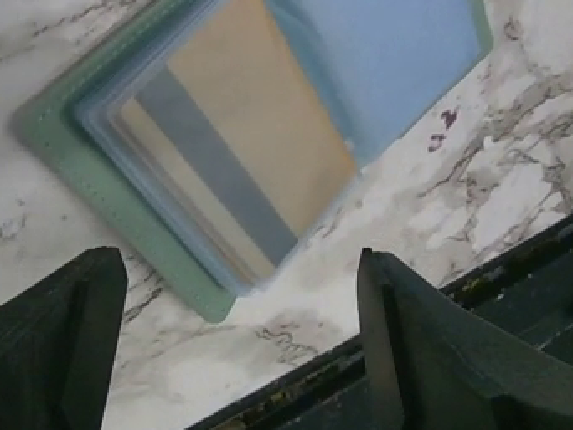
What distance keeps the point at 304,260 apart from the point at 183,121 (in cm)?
9.7

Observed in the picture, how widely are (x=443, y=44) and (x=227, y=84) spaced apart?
0.314ft

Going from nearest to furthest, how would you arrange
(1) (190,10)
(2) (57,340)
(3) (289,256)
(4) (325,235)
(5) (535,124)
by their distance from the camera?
1. (2) (57,340)
2. (1) (190,10)
3. (3) (289,256)
4. (4) (325,235)
5. (5) (535,124)

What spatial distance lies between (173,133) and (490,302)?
9.60 inches

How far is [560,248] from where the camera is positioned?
394mm

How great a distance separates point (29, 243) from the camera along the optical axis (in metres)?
0.19

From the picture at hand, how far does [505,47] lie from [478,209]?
81mm

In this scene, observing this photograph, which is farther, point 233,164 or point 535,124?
point 535,124

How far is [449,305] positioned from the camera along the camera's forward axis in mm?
107

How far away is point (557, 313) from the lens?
0.42m

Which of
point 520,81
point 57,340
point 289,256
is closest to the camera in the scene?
point 57,340

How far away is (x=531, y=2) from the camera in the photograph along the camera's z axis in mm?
277

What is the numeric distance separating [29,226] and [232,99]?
7.0 cm

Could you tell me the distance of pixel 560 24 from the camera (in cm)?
29.4

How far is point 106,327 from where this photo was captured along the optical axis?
0.424ft

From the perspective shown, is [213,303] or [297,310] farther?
[297,310]

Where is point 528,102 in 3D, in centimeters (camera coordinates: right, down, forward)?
(11.3, -5.3, 30.7)

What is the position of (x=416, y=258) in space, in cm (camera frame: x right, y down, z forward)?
(6.0, 2.0, 30.8)

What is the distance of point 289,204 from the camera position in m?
0.22

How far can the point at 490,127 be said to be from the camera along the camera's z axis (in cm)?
29.8

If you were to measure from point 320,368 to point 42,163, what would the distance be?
17.0 cm

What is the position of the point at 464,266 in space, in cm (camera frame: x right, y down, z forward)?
(9.0, 2.6, 33.5)

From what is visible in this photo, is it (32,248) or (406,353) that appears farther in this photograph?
(32,248)
